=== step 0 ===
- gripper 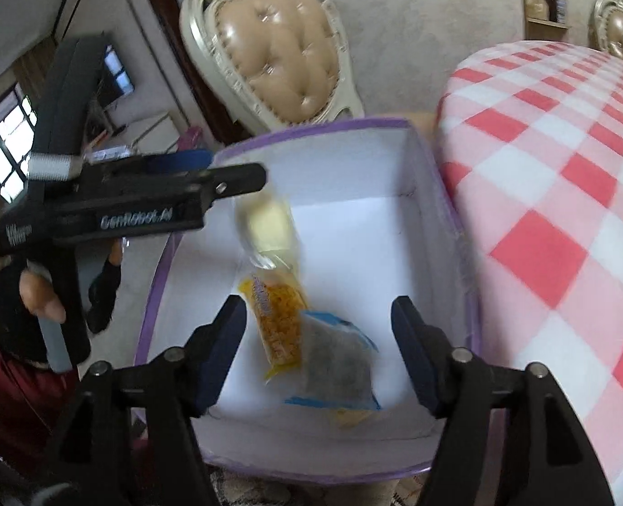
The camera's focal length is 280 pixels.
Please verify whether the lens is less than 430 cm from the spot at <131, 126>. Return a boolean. true
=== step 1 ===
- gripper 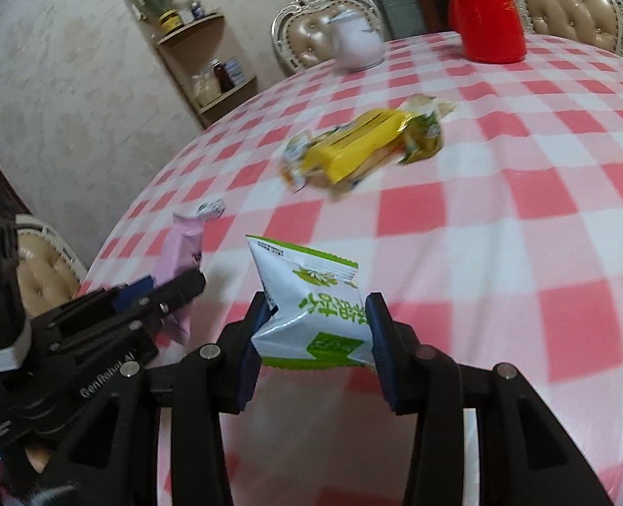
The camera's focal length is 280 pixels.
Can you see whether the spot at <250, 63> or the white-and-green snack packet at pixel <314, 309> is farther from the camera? spot at <250, 63>
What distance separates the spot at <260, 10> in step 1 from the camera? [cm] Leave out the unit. 99.4
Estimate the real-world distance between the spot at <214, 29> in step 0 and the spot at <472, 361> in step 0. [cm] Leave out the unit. 62.8
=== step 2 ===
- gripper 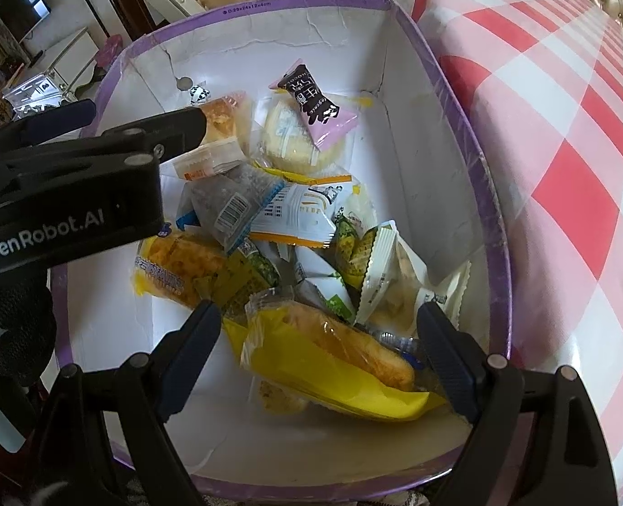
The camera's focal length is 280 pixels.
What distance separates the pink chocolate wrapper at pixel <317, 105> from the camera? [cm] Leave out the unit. 18.7
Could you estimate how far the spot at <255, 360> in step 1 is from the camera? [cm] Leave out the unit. 9.1
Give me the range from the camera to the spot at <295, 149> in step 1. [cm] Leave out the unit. 29.6
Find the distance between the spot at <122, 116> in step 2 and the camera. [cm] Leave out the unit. 16.8
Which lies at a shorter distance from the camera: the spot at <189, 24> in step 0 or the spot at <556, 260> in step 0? spot at <556, 260> in step 0
